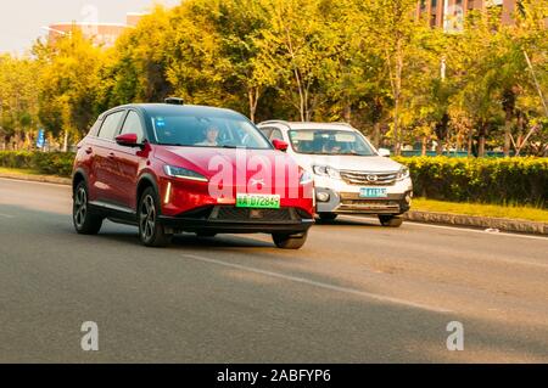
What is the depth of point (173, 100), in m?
14.430
